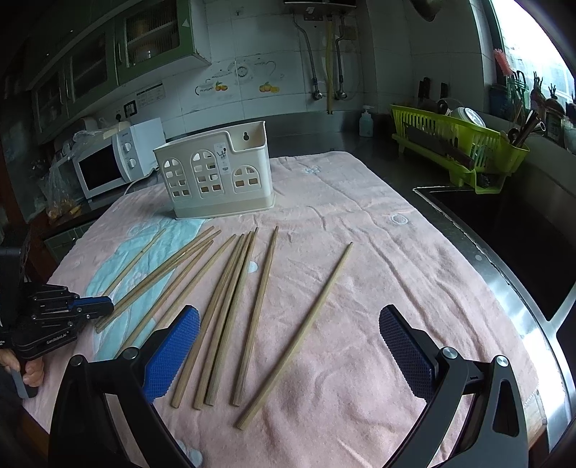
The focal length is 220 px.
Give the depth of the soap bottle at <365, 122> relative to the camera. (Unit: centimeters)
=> 89.8 cm
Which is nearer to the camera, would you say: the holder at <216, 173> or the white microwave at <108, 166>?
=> the holder
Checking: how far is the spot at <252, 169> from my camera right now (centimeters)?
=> 32.9 cm
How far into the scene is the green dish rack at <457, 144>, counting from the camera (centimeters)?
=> 39.4 cm
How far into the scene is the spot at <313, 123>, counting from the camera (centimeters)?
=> 104.2 cm
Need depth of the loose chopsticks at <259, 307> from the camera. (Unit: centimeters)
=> 20.9 cm
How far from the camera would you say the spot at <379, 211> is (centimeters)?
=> 33.0 cm
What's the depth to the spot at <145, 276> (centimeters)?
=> 27.0 cm
